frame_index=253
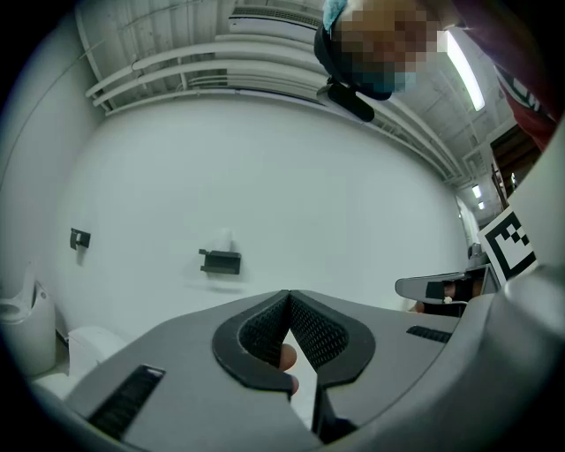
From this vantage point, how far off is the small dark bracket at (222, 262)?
54.2 centimeters
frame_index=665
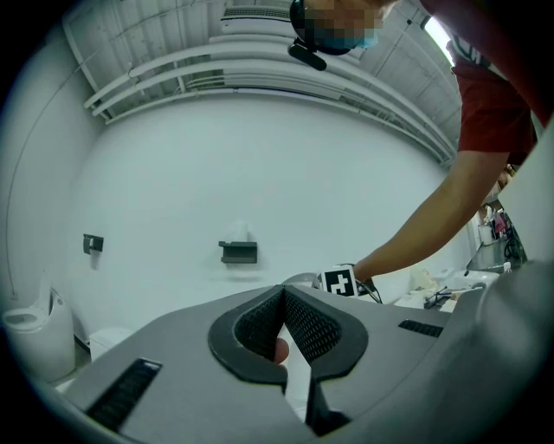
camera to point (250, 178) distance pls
72.3 centimeters
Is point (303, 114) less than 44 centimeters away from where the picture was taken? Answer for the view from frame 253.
no
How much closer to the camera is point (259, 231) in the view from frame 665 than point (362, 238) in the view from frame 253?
12.1 centimeters
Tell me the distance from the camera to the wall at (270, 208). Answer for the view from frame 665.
68.9 centimeters
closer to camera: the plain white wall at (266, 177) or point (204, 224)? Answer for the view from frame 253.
point (204, 224)
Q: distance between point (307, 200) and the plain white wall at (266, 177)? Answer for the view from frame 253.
27.3 centimeters
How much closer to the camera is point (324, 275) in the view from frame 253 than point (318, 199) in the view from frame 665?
11.1 centimeters
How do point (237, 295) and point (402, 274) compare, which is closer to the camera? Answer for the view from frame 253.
point (237, 295)
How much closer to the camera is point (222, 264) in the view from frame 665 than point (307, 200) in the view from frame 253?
18.2 centimeters
